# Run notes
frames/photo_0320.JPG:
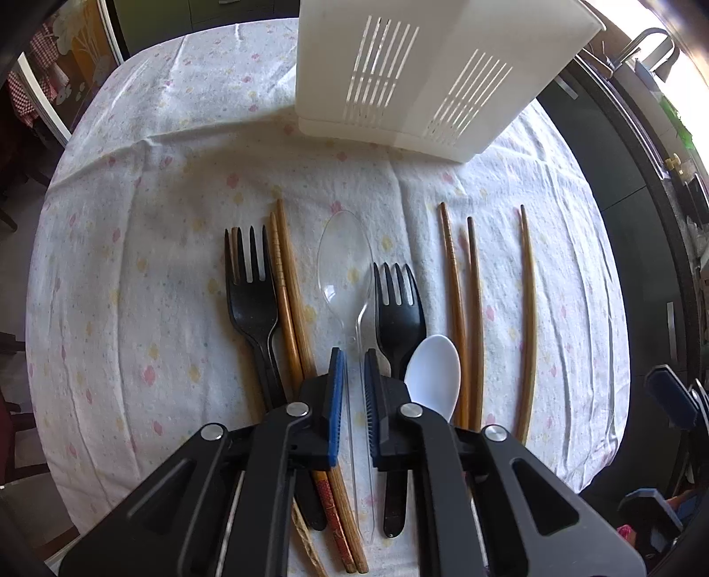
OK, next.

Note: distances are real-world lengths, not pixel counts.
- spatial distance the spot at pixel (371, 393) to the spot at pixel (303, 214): 10.2cm
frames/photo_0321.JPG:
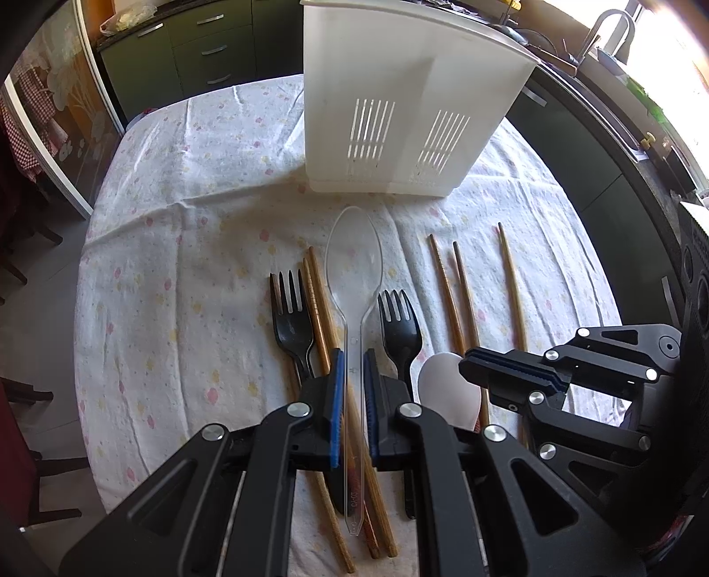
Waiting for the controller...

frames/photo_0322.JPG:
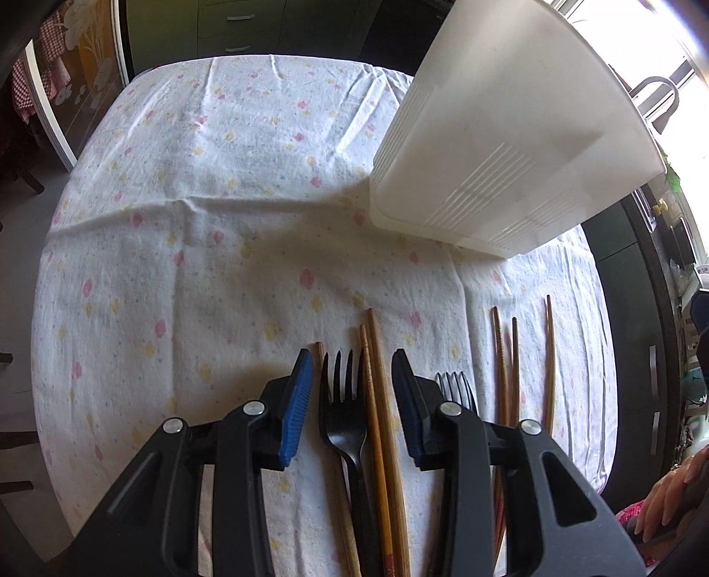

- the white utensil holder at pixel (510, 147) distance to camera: 9.1cm
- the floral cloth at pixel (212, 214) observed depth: 14.3cm
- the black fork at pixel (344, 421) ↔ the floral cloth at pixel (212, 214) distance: 13.8cm
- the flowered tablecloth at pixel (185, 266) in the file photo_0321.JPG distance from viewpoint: 18.2cm
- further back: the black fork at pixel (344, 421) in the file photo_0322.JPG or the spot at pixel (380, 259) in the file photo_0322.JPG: The spot at pixel (380, 259) in the file photo_0322.JPG
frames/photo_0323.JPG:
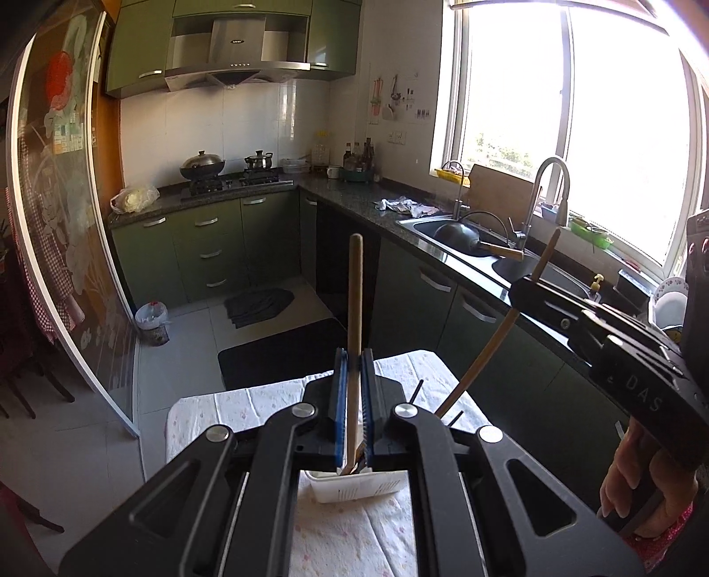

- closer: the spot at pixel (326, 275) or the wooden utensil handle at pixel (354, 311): The wooden utensil handle at pixel (354, 311)
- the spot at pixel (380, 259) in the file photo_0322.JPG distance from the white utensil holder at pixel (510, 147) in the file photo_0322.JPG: 9.9cm
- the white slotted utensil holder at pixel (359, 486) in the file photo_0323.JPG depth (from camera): 26.2cm
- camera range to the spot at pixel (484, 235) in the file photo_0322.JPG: 16.6cm
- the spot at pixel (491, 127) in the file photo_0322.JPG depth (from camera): 8.4cm
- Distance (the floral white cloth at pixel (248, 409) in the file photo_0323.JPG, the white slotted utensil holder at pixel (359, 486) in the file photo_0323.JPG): 27.0cm
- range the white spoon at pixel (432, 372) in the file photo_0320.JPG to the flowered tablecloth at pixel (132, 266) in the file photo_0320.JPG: 18.0cm
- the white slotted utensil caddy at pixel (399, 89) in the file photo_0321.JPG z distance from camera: 12.5cm
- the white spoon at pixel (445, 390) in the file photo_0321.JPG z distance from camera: 14.1cm
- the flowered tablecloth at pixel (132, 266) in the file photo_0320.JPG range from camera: 12.2cm
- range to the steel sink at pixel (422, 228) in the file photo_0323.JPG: 107.6cm
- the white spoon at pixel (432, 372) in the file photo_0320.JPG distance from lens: 13.1cm
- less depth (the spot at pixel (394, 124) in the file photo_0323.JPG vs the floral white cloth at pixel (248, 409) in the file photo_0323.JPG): The floral white cloth at pixel (248, 409) in the file photo_0323.JPG
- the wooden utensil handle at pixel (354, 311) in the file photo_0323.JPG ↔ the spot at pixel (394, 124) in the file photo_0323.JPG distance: 180.1cm
